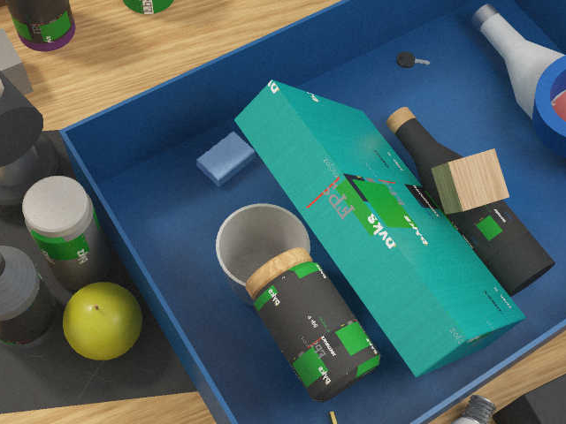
The estimated depth of the spot at pixel column 358, row 228 from the camera is 0.63 m.
The z-distance from the camera to the jar @ column 311, row 324 is 0.62 m.
By my estimate, the key @ column 409, row 60 is 0.92 m from the camera.
The estimated distance from the key @ column 409, row 60 to the bottle @ column 479, row 223 is 0.25 m.
The depth gap between the cube @ column 470, row 182 and the farther spot at pixel column 178, row 147 is 0.13 m.
The bottle @ column 479, row 223 lies at roughly 0.77 m from the camera.
The camera is separated from the spot at pixel column 369, row 99 by 0.90 m.
The estimated depth of the spot at pixel column 507, row 200 from the camera is 0.85 m.
